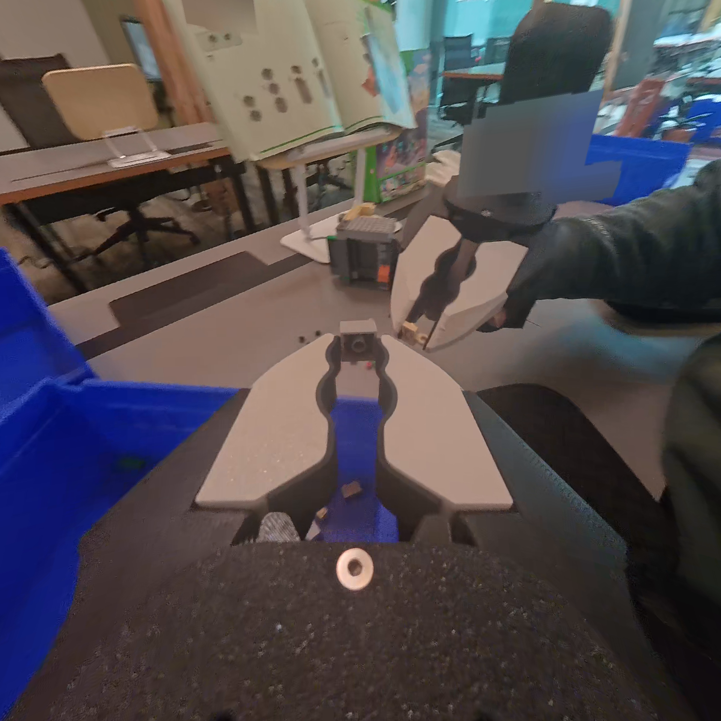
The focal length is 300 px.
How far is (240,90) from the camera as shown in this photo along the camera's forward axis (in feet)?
1.34

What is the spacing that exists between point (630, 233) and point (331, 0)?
21.01 inches

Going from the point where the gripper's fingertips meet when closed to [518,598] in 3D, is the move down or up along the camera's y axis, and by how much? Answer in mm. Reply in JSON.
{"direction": "down", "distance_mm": 45}

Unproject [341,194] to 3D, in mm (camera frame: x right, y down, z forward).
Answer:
(-177, -1516, 2765)

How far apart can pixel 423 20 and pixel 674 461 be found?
716.3 centimetres

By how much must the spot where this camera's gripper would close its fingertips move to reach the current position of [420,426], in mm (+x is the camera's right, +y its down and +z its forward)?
(18, 27, -62)

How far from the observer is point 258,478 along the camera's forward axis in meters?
0.07

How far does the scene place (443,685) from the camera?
0.125 ft

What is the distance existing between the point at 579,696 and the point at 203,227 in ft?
9.75

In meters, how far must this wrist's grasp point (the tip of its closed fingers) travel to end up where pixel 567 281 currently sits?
0.25

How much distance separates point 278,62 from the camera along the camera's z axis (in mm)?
424

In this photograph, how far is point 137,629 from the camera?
0.137ft

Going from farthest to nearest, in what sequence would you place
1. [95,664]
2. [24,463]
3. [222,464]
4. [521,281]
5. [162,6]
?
[162,6]
[24,463]
[521,281]
[222,464]
[95,664]

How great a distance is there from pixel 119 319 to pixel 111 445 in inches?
10.37

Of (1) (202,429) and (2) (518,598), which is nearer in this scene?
(2) (518,598)

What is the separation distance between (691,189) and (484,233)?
24.9 centimetres

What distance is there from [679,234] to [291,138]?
1.570 ft

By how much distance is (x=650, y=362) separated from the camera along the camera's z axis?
1.193ft

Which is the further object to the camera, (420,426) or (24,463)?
(24,463)

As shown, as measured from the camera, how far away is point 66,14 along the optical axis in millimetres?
3982

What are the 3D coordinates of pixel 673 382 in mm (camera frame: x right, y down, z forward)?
(354, 24, 343)

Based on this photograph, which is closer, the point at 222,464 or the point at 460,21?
the point at 222,464

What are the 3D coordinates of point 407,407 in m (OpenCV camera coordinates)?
(0.014, 0.014, 0.087)

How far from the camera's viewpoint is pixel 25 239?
2.41 m

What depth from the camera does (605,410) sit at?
321 millimetres

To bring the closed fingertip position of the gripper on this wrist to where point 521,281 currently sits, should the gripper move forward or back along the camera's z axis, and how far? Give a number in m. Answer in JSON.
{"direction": "forward", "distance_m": 0.029}

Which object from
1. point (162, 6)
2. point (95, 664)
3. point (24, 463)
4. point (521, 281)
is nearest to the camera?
point (95, 664)
